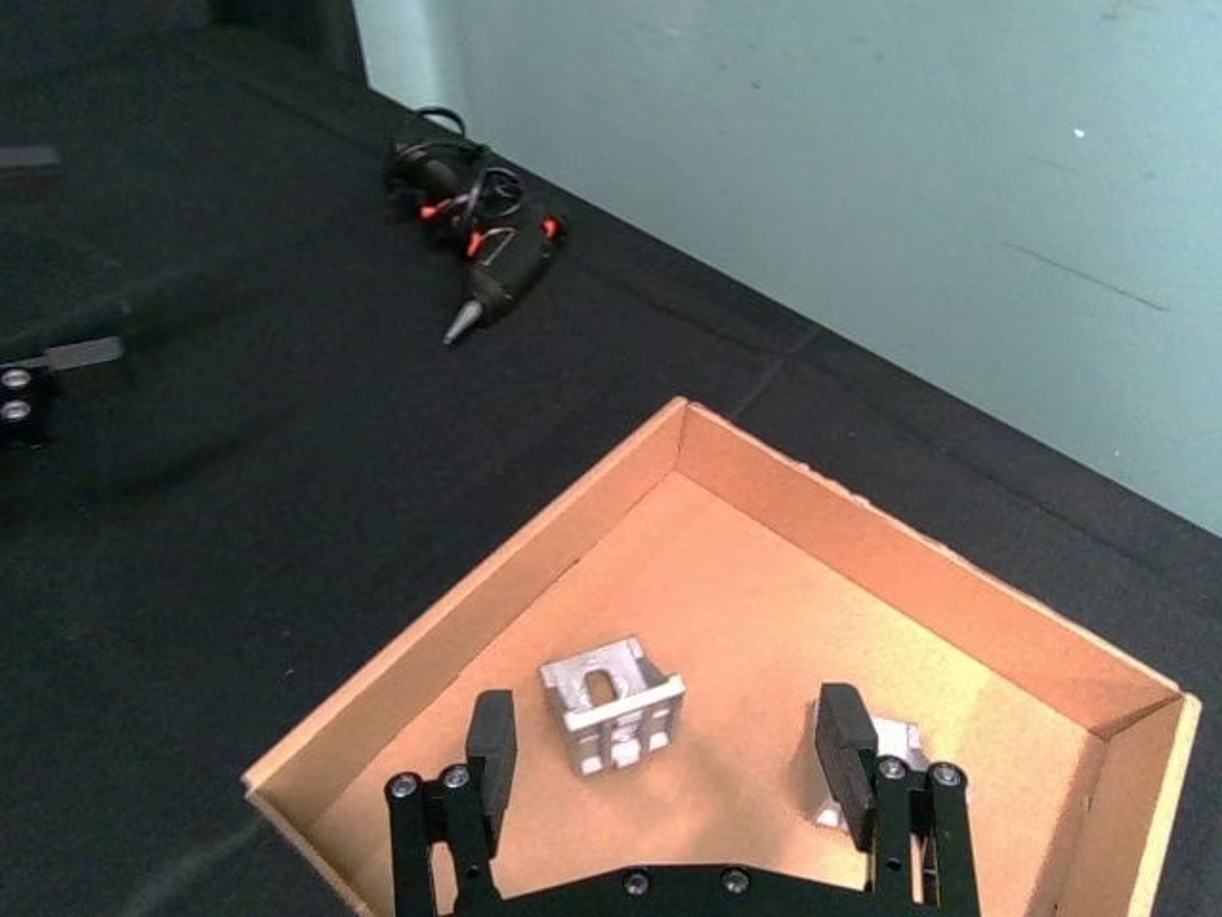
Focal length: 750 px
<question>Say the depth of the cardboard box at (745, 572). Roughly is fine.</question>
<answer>Roughly 12 inches from the viewpoint.</answer>
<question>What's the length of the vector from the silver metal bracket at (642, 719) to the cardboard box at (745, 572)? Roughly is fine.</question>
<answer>Straight line: 4 inches.</answer>
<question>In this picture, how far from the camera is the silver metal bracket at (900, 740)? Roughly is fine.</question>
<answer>About 10 inches.</answer>
